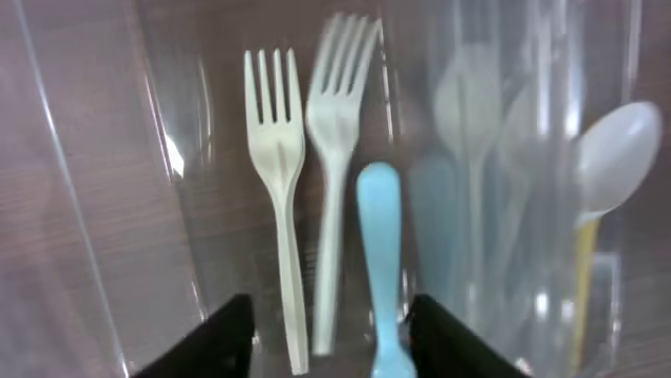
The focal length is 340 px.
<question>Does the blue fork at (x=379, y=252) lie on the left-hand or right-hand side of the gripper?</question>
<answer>Right.</answer>
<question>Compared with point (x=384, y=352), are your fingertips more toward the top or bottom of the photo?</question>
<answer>Top.</answer>
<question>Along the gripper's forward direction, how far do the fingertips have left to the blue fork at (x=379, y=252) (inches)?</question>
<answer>3 in.</answer>
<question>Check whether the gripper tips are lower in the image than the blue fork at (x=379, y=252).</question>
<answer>Yes.</answer>
